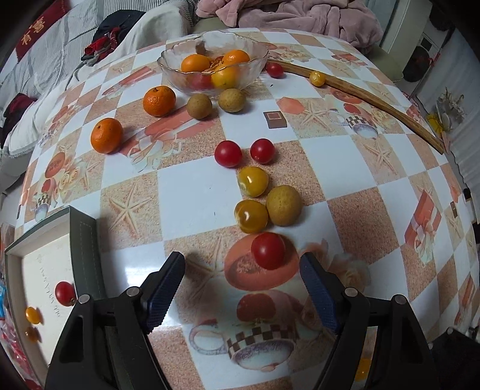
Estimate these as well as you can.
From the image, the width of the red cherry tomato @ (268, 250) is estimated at 2 centimeters.
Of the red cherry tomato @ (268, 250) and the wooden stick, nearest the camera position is the red cherry tomato.
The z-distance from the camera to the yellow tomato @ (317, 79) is 19 centimeters.
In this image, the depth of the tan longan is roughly 12 centimeters.
